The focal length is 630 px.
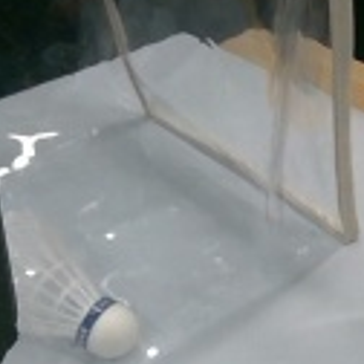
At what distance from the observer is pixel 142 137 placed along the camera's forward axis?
1.532 feet

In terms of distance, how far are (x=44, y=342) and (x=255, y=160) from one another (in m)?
0.180

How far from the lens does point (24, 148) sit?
1.545 feet

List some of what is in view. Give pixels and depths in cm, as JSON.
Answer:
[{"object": "shuttlecock", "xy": [85, 316], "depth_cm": 32.8}]

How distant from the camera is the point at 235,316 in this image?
1.040ft

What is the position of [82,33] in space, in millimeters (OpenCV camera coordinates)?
(-69, -106, 469)

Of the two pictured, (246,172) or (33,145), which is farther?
(33,145)

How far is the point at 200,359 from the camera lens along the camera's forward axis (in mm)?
299

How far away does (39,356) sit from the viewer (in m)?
0.311

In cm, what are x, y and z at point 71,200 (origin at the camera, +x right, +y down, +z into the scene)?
(-6.9, 1.2, 41.3)

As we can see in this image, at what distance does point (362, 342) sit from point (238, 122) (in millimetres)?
203

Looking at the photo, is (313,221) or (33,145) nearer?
(313,221)

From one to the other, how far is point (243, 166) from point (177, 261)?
0.303 feet

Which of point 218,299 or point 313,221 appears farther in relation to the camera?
point 313,221

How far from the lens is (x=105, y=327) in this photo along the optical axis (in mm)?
319

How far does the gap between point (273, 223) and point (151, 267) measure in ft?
0.250

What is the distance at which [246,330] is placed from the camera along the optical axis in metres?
0.309

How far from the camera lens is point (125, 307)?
0.329 metres
